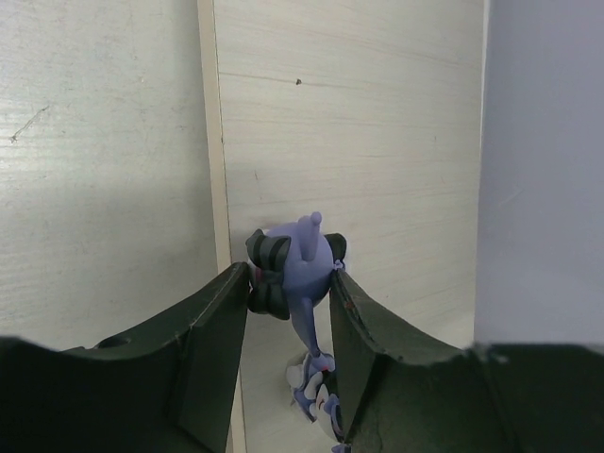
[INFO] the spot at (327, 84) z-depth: 18.3 cm
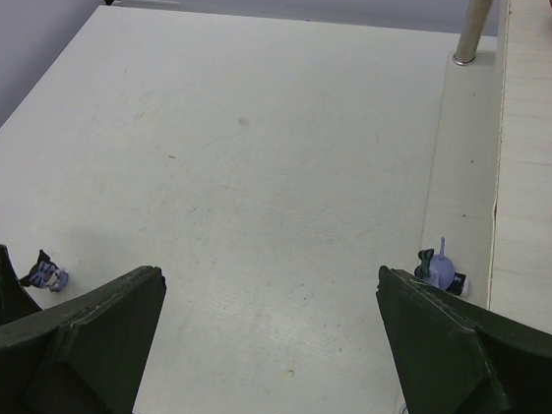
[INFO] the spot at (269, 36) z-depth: 72.8 cm
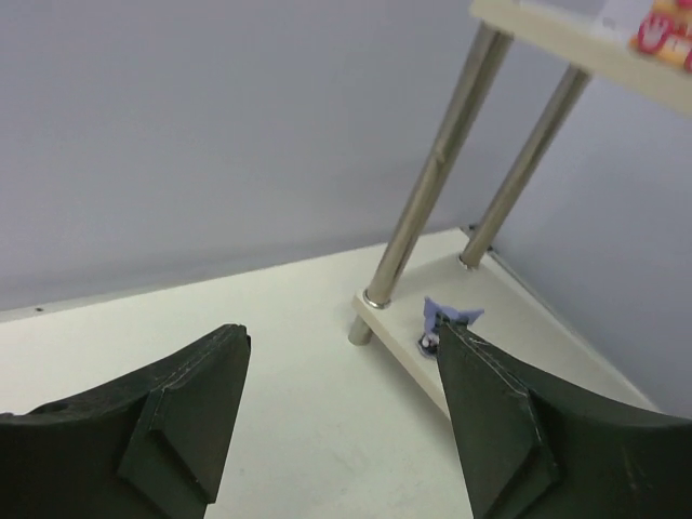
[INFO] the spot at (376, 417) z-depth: 41.7 cm
